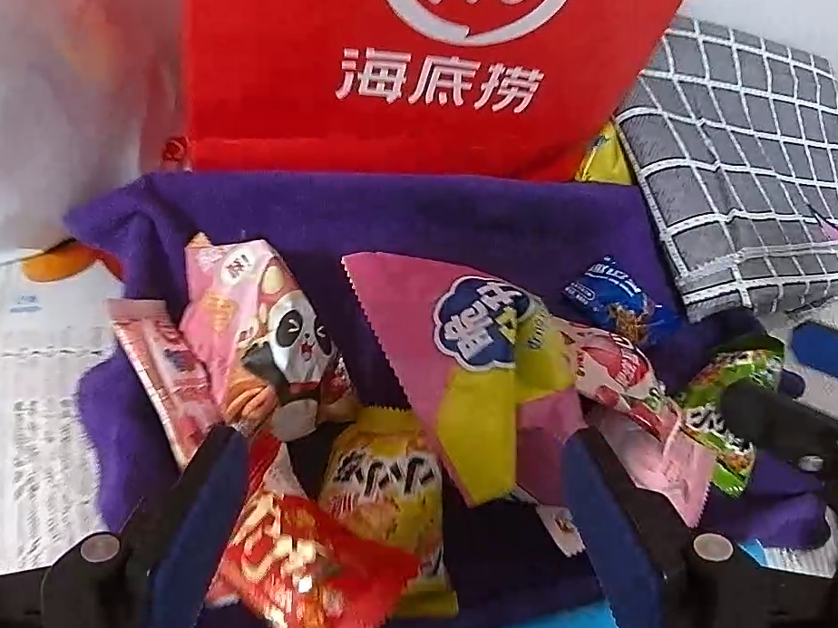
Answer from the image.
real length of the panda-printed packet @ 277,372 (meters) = 0.08
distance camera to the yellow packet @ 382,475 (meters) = 0.17
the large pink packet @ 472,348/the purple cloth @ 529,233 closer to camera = large pink packet
